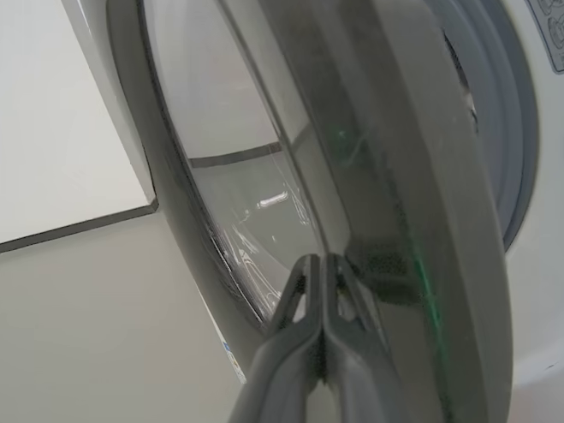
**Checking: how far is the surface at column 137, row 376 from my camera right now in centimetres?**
I'd estimate 84.0 cm.

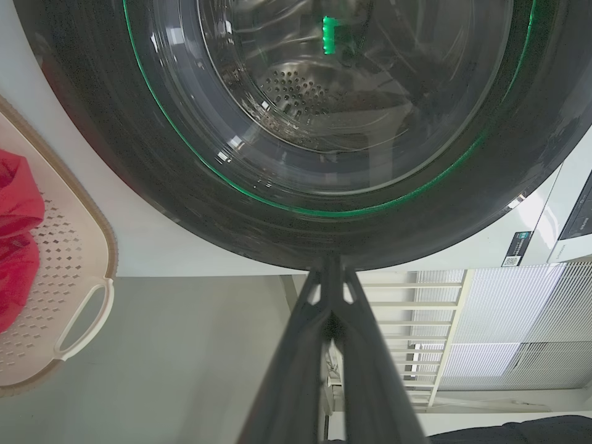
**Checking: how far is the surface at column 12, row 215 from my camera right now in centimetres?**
I'd estimate 28.1 cm.

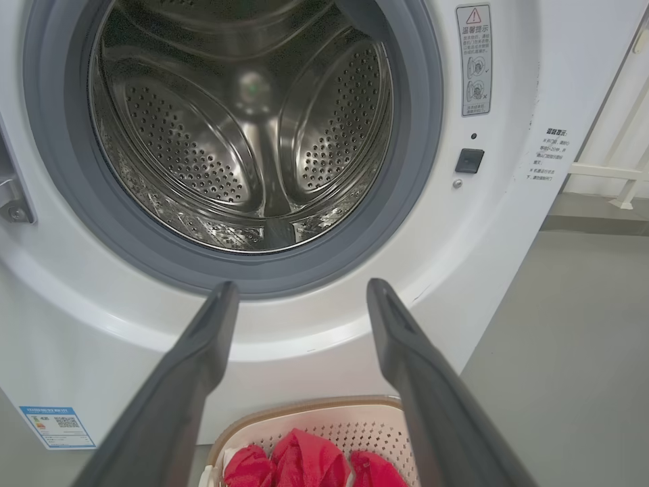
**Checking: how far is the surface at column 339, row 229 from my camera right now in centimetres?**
I'd estimate 36.5 cm.

